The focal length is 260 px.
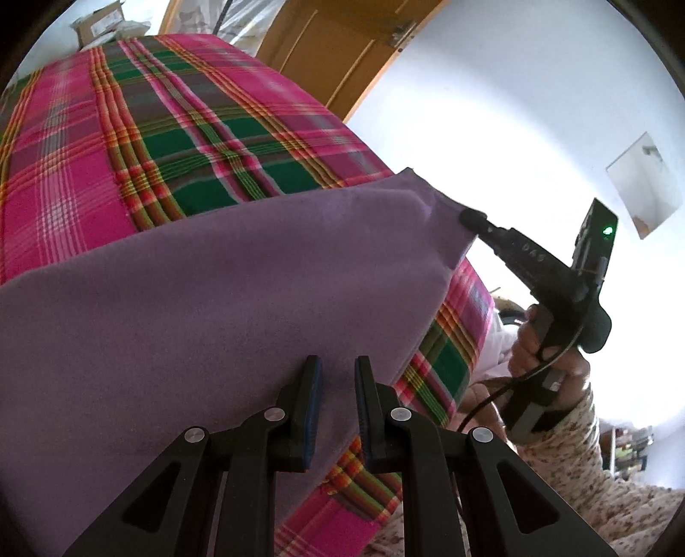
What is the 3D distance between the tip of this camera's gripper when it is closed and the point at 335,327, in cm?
1.9

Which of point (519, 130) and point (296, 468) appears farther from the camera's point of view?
point (519, 130)

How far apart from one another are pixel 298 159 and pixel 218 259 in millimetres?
138

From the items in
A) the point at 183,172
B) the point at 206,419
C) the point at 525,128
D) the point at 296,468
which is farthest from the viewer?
the point at 525,128

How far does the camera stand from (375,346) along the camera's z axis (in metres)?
0.148

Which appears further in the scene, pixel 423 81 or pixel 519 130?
pixel 423 81

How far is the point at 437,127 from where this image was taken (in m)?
1.109

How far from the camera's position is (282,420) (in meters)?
0.074

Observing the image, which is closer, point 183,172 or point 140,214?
point 140,214

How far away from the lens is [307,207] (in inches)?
6.44

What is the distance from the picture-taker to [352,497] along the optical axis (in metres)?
0.108

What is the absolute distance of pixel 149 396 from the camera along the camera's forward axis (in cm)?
7.9

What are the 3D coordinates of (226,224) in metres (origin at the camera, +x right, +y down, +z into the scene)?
(-0.058, -0.035, 0.122)

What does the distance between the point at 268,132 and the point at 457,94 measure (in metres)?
1.287

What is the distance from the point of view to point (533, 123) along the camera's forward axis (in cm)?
77.5

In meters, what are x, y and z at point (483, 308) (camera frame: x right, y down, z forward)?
(0.156, 0.017, 0.255)

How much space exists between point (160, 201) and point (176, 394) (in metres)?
0.113

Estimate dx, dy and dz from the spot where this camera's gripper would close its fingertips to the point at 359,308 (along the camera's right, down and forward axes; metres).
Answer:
(0.011, -0.026, 0.022)

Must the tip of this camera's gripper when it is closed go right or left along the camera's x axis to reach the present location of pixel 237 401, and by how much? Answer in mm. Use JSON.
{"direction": "left", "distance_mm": 44}

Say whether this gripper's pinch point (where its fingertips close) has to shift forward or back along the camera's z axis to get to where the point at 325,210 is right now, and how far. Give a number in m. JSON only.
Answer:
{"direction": "forward", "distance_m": 0.041}

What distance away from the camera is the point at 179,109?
0.537ft

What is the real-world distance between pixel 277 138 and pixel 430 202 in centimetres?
16.4

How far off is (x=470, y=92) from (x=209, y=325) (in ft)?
4.732

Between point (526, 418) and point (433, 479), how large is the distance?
0.658ft

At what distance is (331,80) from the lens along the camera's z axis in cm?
106.1

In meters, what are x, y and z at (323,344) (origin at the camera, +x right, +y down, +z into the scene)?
(-0.009, 0.026, 0.131)

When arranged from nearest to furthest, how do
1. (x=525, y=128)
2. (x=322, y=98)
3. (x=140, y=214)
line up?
(x=140, y=214)
(x=525, y=128)
(x=322, y=98)
